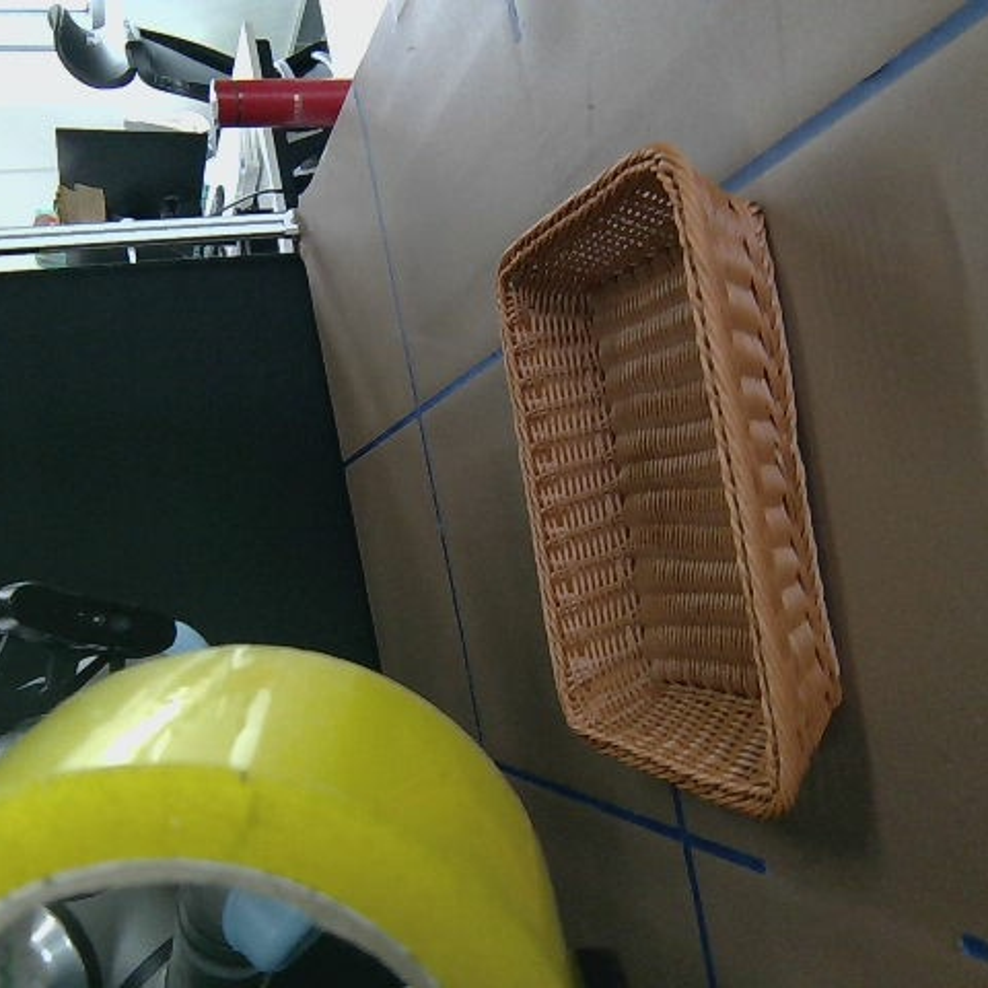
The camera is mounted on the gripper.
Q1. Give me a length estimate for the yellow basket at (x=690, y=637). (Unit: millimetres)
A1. 343 mm

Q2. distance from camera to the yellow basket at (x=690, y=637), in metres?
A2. 0.605 m

